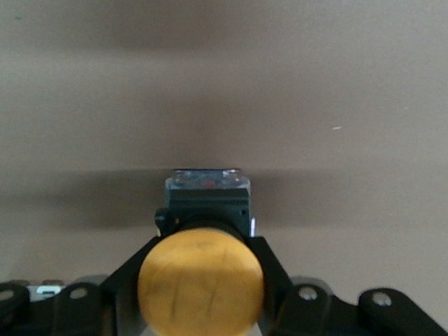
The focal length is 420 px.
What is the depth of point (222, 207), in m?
0.164
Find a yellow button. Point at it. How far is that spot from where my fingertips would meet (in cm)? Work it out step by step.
Where the fingertips would meet: pixel (211, 259), depth ≈ 16.4 cm
Yellow button: pixel (200, 284), depth ≈ 12.0 cm
Forward = object depth - fingertip depth = 12.0 - 16.4 = -4.4 cm
Right of the fingertips ≈ 0.0 cm
Down from the fingertips ≈ -0.9 cm
Total distance = √(forward² + right² + down²) = √((-4.4)² + 0.0² + (-0.9)²) = 4.5 cm
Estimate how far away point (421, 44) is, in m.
0.188
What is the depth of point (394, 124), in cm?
19.7
